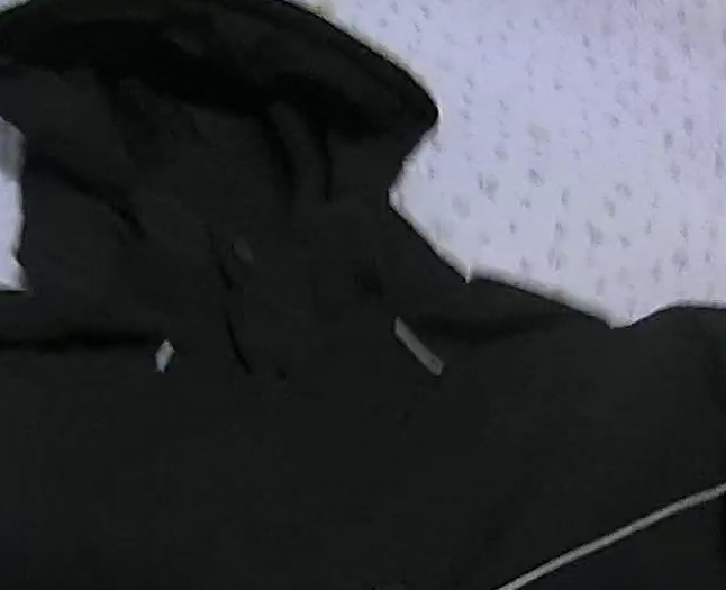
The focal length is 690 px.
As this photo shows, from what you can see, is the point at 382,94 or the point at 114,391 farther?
the point at 382,94

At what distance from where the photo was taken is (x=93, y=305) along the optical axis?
271 mm

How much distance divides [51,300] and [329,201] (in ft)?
0.572

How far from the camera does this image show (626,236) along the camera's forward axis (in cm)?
53.1

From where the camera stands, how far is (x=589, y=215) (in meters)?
0.533

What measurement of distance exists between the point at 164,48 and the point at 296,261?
0.158m

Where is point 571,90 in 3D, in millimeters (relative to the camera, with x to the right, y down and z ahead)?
(213, -200, 651)

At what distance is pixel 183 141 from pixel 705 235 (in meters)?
0.442

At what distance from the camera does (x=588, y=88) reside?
2.170 feet

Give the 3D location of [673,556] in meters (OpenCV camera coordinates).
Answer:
(0.144, 0.103, 0.272)

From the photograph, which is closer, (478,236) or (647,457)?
(647,457)

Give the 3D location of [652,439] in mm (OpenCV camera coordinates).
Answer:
(139, 60, 306)

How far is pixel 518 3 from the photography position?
73.7 cm

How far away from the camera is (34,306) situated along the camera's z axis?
259 mm

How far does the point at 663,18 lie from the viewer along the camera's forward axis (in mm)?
752

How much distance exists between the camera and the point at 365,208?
0.394 metres

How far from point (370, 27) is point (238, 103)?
25.2 cm

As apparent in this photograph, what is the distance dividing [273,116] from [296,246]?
0.115 m

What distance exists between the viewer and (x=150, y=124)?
0.381 meters

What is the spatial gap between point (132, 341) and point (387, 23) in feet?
1.559
